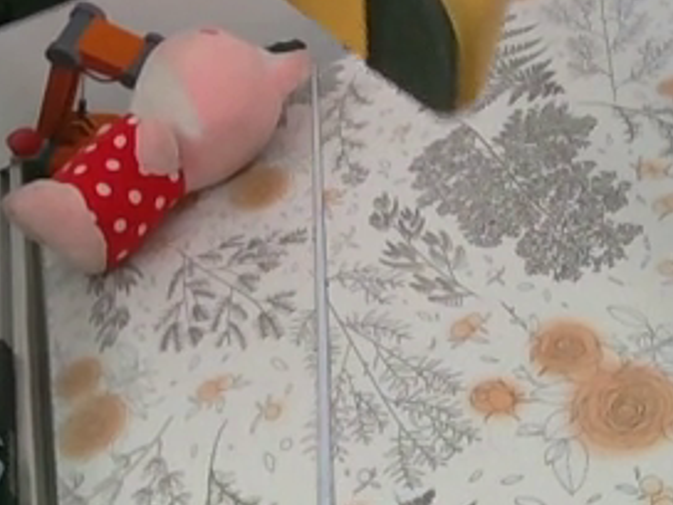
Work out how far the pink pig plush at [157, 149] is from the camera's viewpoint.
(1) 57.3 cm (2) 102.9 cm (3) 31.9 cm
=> (1)
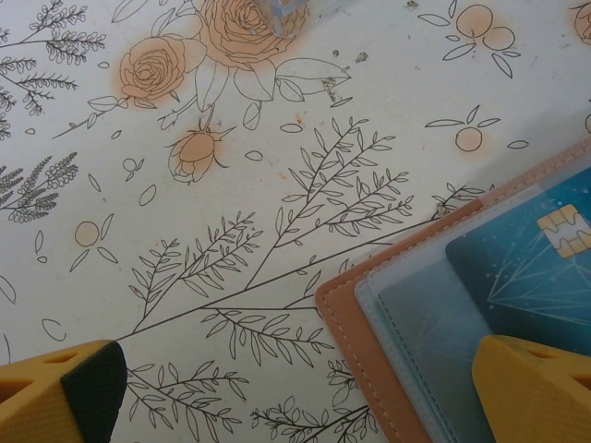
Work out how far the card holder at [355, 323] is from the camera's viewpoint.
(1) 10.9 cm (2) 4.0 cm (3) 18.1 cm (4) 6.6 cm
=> (1)
